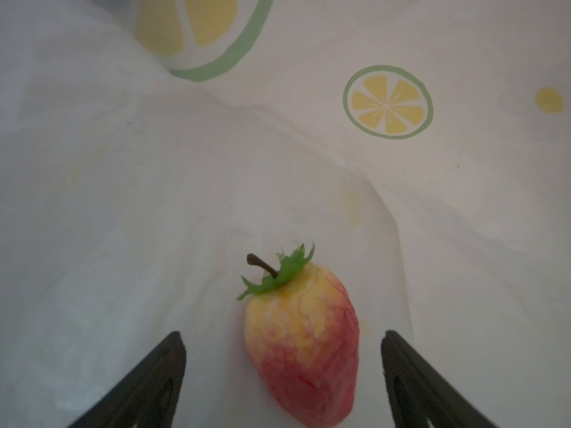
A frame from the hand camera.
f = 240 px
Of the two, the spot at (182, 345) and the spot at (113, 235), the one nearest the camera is the spot at (182, 345).
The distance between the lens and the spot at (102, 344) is 10.5 cm.
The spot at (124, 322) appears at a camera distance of 11.1 cm.
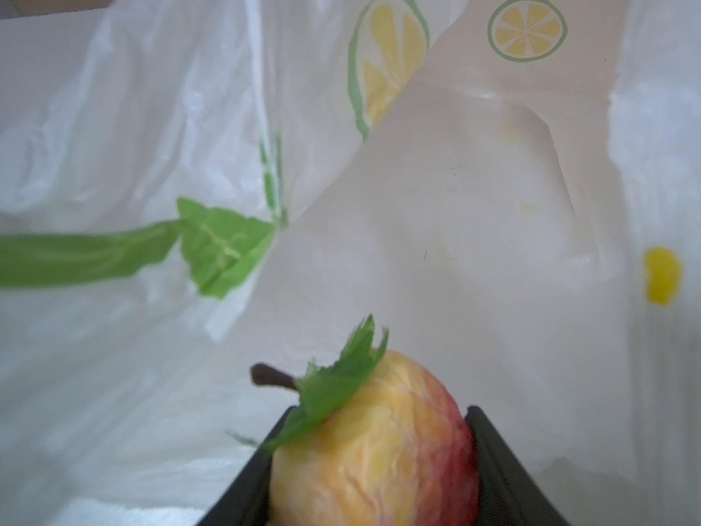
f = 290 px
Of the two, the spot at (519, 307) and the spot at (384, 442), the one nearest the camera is the spot at (384, 442).
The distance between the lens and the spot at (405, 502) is 6.4 cm.
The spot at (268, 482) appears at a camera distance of 7.0 cm.
